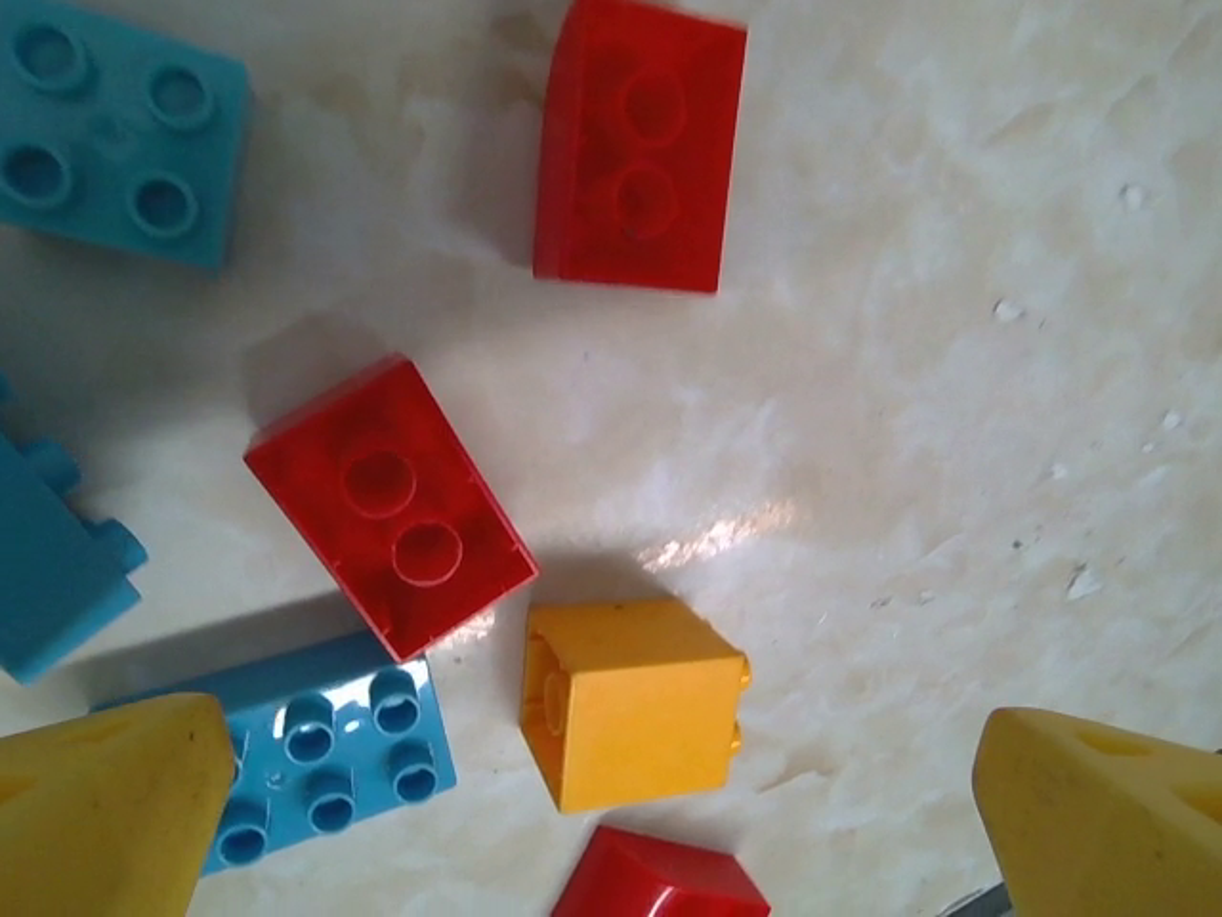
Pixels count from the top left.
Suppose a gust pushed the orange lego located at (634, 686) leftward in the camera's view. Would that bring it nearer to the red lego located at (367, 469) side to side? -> Yes.
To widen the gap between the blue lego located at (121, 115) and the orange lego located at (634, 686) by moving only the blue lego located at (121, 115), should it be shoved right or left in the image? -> Left.
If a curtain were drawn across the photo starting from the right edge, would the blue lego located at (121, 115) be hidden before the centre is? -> No.
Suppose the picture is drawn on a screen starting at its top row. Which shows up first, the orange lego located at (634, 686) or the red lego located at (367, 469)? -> The red lego.
